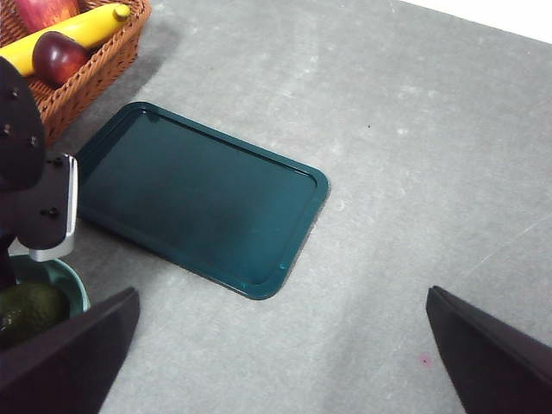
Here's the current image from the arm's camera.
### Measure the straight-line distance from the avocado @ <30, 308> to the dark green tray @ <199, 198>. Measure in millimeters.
My estimate is 182 mm.

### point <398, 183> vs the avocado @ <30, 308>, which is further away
Point <398, 183> is further away.

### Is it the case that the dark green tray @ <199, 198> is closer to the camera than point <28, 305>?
No.

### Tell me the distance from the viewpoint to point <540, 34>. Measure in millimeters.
Depth: 594 mm.

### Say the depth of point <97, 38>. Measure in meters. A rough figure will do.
It's 0.46 m away.

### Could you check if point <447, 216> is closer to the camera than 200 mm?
No.

